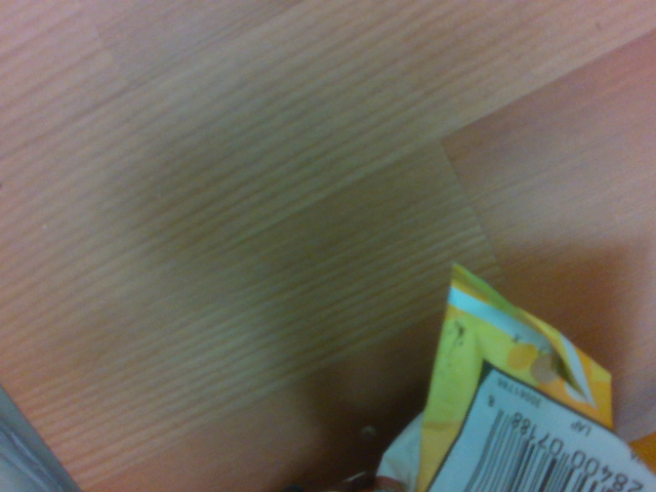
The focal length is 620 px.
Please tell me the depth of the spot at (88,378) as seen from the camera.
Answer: Approximately 18 centimeters
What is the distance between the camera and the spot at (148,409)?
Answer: Approximately 19 centimeters
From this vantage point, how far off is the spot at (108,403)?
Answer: Approximately 19 centimeters
